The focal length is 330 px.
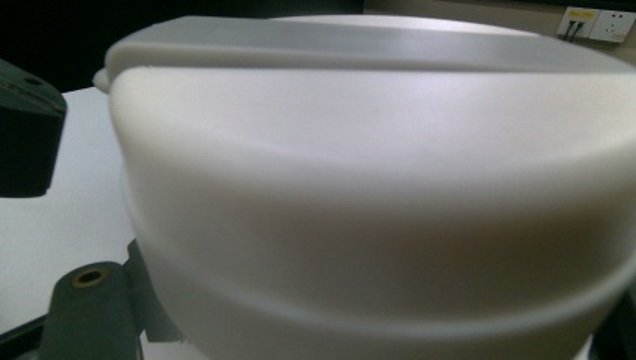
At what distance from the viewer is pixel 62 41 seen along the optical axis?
0.564m

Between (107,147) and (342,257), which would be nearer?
(342,257)

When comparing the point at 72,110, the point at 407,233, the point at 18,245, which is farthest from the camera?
the point at 72,110

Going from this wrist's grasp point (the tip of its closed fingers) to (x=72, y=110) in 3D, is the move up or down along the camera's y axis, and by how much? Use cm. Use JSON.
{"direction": "up", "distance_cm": 7.3}

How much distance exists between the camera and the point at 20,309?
139 mm

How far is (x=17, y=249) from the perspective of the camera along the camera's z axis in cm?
16.6

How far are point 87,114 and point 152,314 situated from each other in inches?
12.20

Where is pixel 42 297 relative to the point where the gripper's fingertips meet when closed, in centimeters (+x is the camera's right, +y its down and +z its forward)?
(-13.1, 4.6, 3.1)

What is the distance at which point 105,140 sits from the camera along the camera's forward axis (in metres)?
0.262

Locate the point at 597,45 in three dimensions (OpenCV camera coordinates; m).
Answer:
(0.858, -0.410, 0.992)

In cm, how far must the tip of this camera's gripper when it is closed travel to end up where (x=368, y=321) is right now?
6.1

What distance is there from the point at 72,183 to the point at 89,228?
54mm

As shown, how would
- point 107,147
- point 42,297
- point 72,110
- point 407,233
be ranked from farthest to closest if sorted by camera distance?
point 72,110 > point 107,147 > point 42,297 > point 407,233

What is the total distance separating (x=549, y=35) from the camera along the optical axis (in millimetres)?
1044

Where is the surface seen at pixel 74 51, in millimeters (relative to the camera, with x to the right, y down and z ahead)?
(-437, -230, 581)

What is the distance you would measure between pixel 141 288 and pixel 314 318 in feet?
0.129

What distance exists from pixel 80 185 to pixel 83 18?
53.0 centimetres

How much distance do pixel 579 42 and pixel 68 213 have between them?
1.347m

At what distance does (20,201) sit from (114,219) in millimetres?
67

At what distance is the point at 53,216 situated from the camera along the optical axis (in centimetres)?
18.7

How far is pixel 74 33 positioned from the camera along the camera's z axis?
0.572 meters

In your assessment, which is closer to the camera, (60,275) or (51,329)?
(51,329)

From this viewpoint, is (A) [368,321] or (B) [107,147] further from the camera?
(B) [107,147]

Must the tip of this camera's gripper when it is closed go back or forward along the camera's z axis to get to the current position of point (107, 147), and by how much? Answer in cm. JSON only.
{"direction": "forward", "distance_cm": 14.1}

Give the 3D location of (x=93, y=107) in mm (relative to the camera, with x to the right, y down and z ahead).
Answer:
(-219, -71, 317)

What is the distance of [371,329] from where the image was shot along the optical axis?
5.3 centimetres

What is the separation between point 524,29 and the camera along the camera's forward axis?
1.075 m
